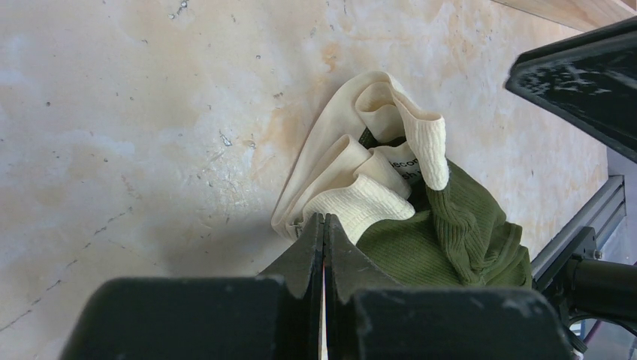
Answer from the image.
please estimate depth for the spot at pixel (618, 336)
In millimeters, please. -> 521 mm
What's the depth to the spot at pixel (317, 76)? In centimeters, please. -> 16.1 cm
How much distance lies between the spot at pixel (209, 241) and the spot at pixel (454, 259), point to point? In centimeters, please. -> 12.0 cm
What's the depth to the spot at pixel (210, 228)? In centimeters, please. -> 12.9 cm
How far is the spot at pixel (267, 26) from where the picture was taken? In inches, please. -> 5.7 in
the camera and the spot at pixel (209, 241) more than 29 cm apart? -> No
